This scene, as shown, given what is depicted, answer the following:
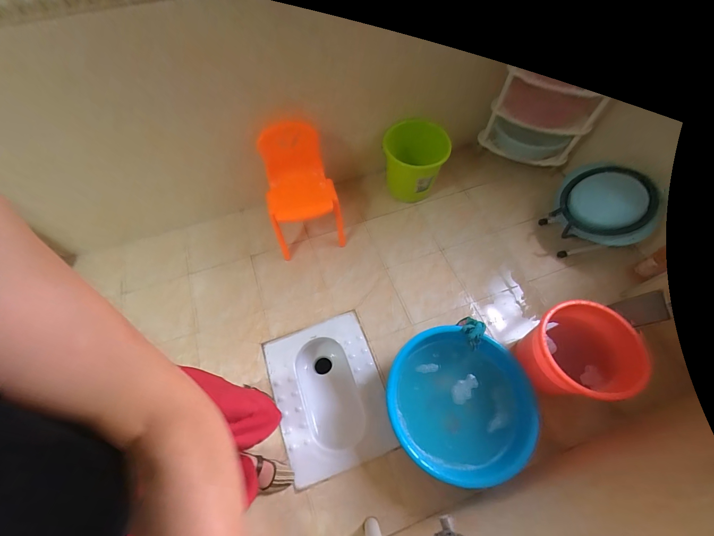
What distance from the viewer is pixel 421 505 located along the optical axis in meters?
1.004

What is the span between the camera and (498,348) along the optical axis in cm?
110.5

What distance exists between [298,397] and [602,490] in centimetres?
95.3

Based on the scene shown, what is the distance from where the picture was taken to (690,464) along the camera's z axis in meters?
0.672

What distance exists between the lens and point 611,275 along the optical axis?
1.374m

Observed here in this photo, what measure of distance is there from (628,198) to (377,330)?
1.212m

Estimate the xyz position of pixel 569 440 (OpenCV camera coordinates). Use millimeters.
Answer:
(808, 652, 1140)

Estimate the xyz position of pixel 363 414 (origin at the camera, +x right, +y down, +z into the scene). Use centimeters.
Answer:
(2.7, 58.9, 120.8)

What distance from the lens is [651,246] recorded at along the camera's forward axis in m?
1.344

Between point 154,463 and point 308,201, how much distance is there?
119.0 centimetres

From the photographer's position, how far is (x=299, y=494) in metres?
1.037

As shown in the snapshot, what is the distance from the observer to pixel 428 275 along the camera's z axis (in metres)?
1.419

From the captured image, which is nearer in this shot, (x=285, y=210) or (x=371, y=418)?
(x=371, y=418)

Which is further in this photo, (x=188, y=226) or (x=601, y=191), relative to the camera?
(x=188, y=226)

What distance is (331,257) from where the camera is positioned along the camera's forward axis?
1.441 meters

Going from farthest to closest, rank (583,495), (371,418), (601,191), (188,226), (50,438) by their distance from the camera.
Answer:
(188,226)
(601,191)
(371,418)
(583,495)
(50,438)

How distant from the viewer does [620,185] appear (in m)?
1.319

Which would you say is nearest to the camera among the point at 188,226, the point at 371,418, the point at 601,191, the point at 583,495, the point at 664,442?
the point at 583,495

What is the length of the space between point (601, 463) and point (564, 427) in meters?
0.324

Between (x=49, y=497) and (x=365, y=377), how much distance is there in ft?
3.320

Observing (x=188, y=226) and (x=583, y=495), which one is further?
(x=188, y=226)

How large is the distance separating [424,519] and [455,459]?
0.213 meters

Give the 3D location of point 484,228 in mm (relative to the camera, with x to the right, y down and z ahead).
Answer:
(642, -196, 1510)
